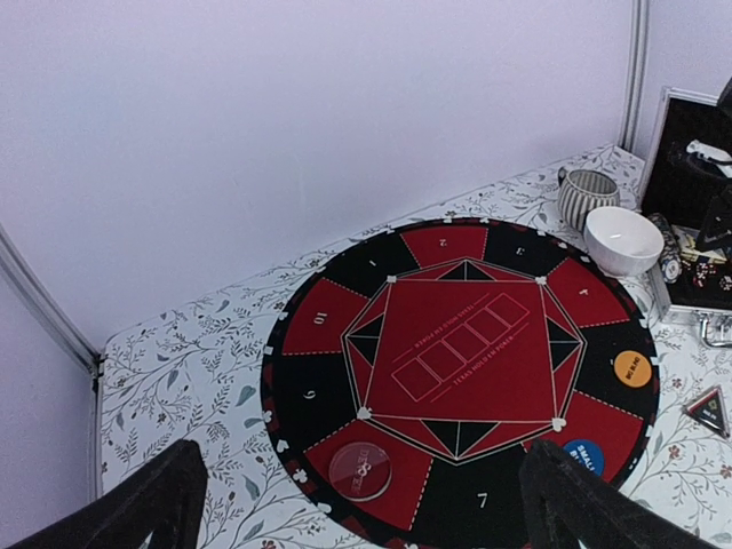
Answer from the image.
To line the gripper up with the blue disc at pixel (590, 452) in its own frame, it must move 21 cm down.
Measured left/right from the fingertips, the blue disc at pixel (590, 452) sits 22 cm to the right.
